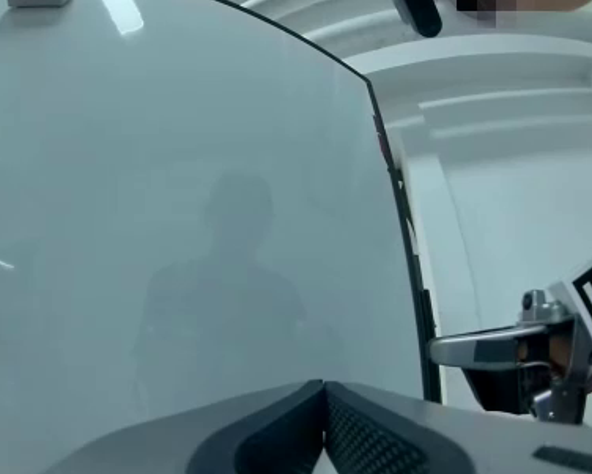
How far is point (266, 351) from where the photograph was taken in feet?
0.71

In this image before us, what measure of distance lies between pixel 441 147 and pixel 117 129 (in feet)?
3.06

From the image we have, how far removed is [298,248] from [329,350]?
0.411 ft

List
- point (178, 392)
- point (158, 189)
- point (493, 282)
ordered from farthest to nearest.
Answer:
point (493, 282) > point (158, 189) > point (178, 392)

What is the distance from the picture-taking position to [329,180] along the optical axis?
35.2 centimetres

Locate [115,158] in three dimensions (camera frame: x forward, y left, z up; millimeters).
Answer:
(209, 180, 81)

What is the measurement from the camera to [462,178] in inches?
27.22

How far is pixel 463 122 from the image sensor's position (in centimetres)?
76.1

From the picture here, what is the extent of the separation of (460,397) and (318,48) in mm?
964

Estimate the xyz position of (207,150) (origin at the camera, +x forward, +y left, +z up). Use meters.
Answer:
(0.265, 0.102, 0.100)

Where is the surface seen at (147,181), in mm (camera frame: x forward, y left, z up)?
(218, 146, 56)

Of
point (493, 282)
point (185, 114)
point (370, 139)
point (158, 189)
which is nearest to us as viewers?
point (158, 189)

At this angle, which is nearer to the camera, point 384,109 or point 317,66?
point 317,66

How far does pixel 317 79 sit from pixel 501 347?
1.741ft

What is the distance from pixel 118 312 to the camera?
0.17m

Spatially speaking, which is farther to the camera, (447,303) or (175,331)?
(447,303)

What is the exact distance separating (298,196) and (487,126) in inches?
35.70

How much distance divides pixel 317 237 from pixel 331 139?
0.19m

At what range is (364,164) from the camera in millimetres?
417

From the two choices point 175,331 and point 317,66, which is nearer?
point 175,331

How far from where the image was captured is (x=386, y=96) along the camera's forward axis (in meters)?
0.94

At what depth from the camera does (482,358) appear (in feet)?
0.47

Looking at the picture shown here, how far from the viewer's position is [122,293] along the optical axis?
0.573 feet
